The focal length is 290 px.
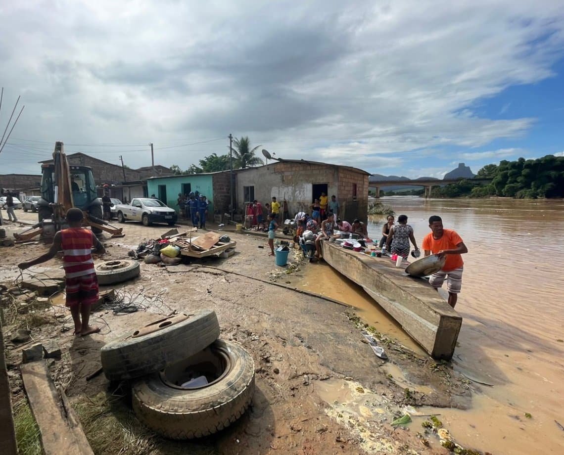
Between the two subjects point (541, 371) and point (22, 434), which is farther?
point (541, 371)

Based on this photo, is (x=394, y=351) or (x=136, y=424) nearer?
(x=136, y=424)

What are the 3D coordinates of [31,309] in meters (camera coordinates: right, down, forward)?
(-3.96, 1.31, 4.54)

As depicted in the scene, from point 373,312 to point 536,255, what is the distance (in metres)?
9.48

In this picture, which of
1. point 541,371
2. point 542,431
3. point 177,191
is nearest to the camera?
point 542,431

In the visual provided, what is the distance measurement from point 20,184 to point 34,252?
4091 centimetres

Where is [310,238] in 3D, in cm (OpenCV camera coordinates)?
(95, 36, 957)

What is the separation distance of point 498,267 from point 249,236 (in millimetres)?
9738

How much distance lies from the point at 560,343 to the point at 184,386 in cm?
600

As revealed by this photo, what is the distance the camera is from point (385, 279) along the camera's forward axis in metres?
5.30

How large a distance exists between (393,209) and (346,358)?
33537 mm

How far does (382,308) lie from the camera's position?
18.9 ft

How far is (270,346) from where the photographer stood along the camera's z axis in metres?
3.89

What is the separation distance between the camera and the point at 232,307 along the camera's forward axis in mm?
5199

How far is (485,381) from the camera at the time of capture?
3670mm

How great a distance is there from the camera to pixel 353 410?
283 cm

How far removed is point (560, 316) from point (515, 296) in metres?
1.05

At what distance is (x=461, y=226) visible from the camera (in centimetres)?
2009

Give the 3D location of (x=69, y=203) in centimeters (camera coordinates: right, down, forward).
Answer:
(-680, -77, 915)

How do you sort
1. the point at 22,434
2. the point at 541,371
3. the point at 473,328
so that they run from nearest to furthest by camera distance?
the point at 22,434 < the point at 541,371 < the point at 473,328

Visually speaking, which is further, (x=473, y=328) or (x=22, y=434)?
(x=473, y=328)

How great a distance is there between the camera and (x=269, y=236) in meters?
9.66

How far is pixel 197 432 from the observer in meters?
2.24
